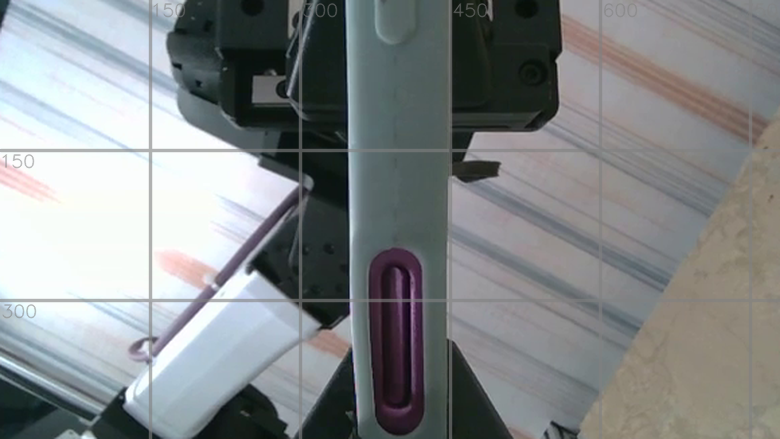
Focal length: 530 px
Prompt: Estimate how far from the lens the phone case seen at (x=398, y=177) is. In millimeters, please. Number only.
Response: 67

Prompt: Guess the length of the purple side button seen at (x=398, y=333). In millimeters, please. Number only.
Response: 25

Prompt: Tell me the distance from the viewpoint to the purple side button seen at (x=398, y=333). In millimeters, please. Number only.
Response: 70

